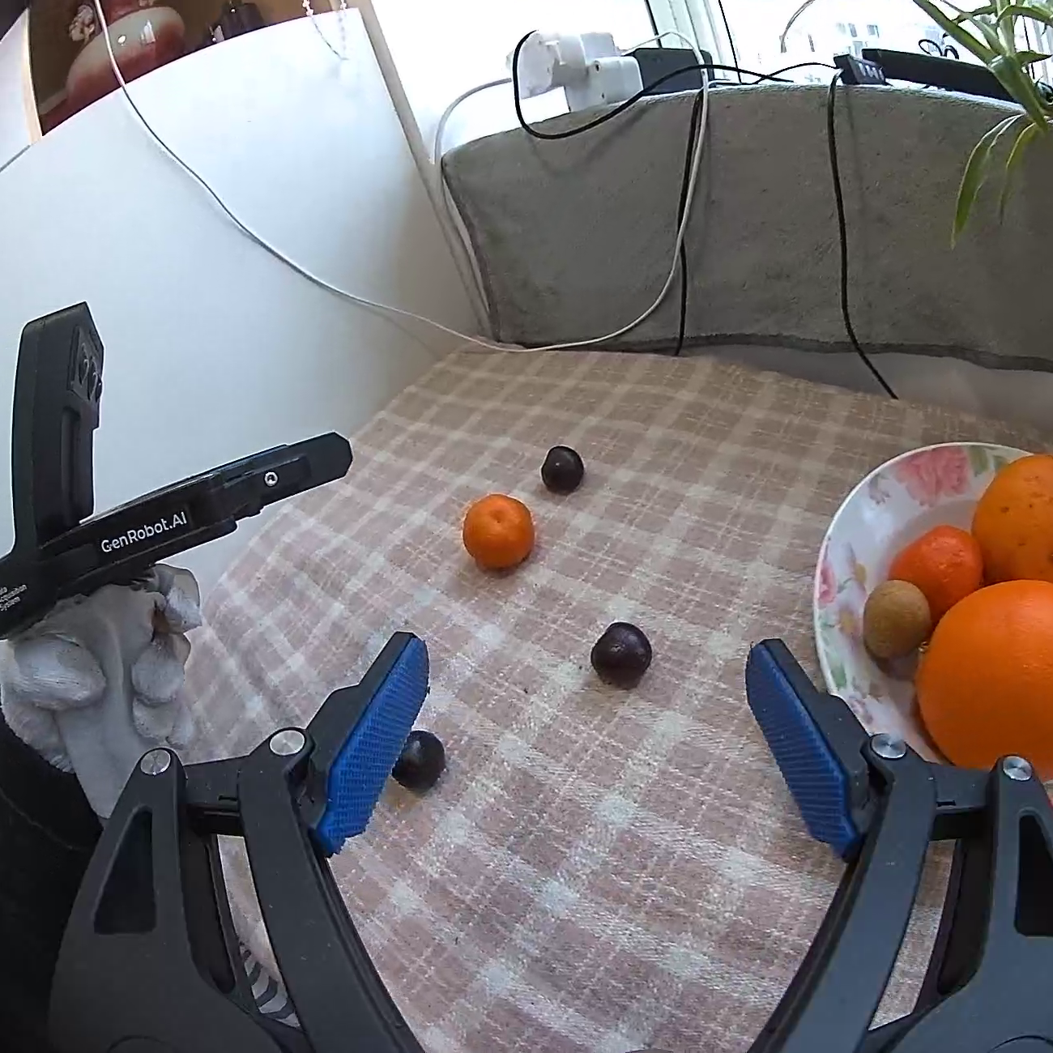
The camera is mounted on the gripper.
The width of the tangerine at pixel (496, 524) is 0.036 meters.
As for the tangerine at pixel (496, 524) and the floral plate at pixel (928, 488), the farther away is the tangerine.
